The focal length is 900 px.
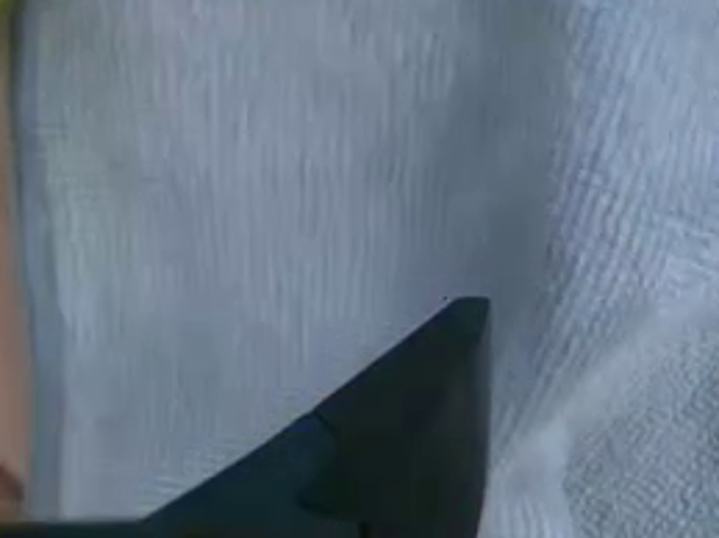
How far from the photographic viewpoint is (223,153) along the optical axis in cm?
14.5

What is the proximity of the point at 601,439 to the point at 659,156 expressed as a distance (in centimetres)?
4.9

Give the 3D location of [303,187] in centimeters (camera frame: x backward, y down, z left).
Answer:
(-14.4, -1.3, 0.8)

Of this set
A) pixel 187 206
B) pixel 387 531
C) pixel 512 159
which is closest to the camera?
pixel 387 531

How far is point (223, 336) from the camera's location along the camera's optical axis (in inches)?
6.16

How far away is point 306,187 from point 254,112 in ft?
0.045

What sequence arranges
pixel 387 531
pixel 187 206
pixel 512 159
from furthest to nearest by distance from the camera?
pixel 187 206
pixel 512 159
pixel 387 531

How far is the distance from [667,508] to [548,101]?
0.072m

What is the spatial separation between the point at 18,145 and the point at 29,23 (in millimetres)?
19

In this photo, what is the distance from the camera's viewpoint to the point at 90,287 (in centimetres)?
15.9

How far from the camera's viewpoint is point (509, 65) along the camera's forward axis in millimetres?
125

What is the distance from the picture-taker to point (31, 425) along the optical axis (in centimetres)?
17.1

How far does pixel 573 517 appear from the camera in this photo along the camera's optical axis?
0.496 ft

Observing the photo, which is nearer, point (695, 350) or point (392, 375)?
point (392, 375)

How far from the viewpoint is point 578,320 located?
0.130 meters

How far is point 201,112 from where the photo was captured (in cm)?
14.3

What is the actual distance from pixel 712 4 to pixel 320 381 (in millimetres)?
86

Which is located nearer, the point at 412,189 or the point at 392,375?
the point at 392,375

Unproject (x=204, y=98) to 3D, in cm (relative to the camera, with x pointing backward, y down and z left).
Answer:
(-14.2, -2.6, 2.3)

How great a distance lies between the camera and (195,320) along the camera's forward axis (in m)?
0.157

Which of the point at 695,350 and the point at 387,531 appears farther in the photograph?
the point at 695,350

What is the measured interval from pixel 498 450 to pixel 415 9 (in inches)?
2.73

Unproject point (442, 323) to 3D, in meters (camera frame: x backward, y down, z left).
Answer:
(-0.097, 0.006, -0.009)
